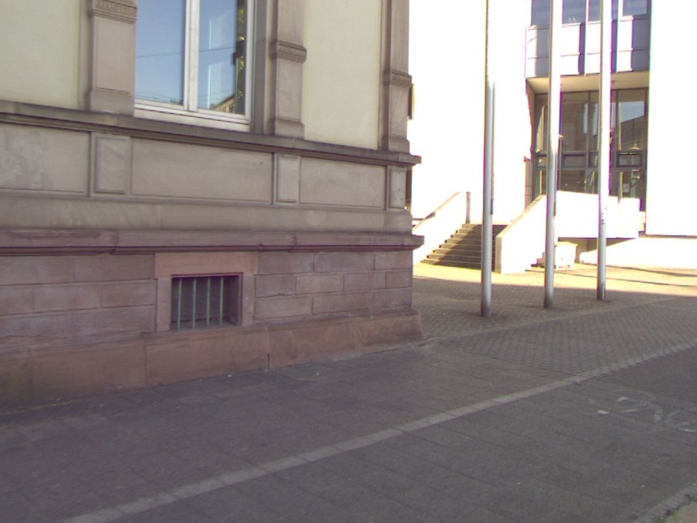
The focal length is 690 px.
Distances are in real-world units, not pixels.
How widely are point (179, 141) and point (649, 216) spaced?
68.6 ft

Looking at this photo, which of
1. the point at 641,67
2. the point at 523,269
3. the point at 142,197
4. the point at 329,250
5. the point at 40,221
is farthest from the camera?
the point at 641,67

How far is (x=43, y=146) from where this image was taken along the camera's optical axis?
4724 mm

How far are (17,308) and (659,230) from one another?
73.4 feet

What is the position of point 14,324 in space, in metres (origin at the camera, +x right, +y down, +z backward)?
(-2.31, 0.42, -4.57)

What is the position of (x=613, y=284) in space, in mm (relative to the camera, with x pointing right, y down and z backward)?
(5379, 436, -14869)

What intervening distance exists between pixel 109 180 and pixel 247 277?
5.05ft

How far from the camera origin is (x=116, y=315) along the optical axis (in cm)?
514

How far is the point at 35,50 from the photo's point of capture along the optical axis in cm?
468

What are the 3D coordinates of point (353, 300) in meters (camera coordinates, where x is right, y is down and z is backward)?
(0.03, 0.38, -7.12)

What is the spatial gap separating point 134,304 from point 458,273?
40.0 ft

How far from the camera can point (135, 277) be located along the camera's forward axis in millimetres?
5256

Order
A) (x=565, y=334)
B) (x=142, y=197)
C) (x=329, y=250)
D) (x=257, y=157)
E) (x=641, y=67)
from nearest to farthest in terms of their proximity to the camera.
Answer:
(x=142, y=197) → (x=257, y=157) → (x=329, y=250) → (x=565, y=334) → (x=641, y=67)

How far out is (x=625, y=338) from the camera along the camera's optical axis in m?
8.63

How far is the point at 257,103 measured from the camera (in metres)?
6.34

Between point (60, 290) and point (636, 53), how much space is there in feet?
75.1

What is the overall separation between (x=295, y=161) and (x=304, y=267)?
0.97 meters

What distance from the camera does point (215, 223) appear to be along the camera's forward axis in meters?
5.80

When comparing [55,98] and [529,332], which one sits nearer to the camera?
[55,98]

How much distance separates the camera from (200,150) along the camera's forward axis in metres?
5.72

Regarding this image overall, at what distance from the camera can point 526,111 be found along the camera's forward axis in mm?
24652

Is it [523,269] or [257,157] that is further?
[523,269]

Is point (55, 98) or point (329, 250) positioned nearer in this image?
point (55, 98)
